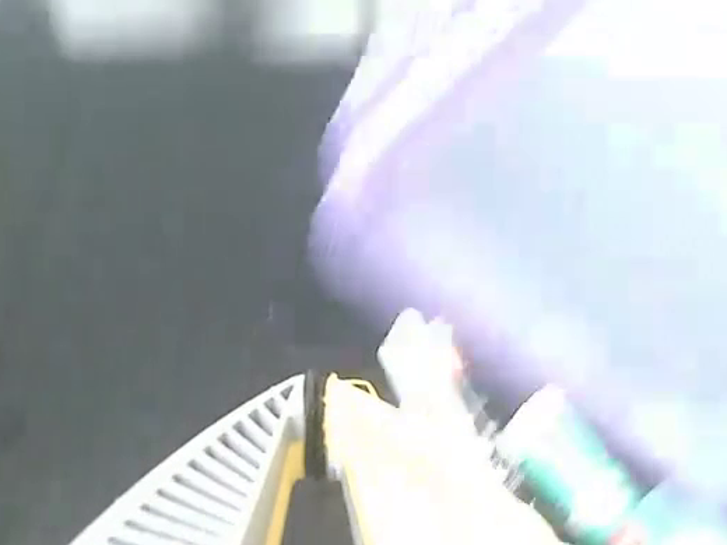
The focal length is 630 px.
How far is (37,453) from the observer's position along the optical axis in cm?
23.1

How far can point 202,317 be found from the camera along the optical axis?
283 mm

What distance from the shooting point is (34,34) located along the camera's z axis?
0.491 metres

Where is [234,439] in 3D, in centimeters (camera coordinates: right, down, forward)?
(-2.1, 2.7, 10.4)

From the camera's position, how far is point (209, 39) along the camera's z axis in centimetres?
54.0

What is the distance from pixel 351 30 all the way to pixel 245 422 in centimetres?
50.3

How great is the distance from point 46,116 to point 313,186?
0.164 meters

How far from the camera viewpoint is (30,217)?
311 mm

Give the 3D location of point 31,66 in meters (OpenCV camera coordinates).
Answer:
(-0.214, -0.133, 0.402)

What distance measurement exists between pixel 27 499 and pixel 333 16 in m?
0.441

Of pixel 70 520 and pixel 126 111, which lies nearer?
pixel 70 520

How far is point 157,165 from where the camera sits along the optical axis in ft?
1.149

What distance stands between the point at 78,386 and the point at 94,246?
0.260 feet

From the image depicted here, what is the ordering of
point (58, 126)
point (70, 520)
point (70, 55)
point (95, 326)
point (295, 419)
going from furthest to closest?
point (70, 55)
point (58, 126)
point (95, 326)
point (70, 520)
point (295, 419)

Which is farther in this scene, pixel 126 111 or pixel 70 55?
pixel 70 55

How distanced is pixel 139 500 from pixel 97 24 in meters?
0.488

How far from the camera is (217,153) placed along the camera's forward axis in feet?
1.199

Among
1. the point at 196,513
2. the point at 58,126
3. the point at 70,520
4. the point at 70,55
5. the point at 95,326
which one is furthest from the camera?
the point at 70,55

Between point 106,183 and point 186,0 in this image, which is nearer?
point 106,183

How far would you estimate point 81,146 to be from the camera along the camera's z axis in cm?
35.3

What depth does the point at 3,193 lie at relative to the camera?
31.9 centimetres

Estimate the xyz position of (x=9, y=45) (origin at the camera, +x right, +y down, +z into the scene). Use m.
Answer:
(-0.277, -0.178, 0.486)

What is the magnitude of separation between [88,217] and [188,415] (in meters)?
0.128
